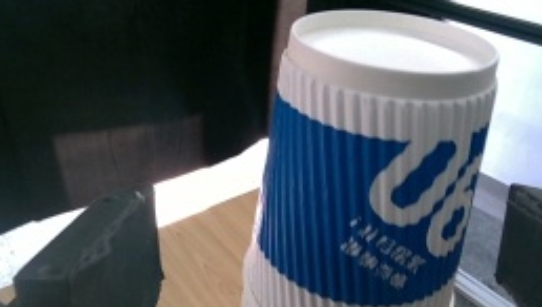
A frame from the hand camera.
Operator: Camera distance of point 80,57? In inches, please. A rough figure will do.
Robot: Maybe 48 in.
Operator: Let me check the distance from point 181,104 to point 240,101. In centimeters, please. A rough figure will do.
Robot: Roughly 23 cm.
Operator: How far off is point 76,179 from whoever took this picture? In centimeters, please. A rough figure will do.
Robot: I'd say 135 cm.
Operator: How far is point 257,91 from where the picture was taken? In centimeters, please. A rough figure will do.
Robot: Its depth is about 164 cm.
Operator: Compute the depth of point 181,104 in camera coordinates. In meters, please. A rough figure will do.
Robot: 1.45 m from the camera.
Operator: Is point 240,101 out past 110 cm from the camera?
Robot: yes
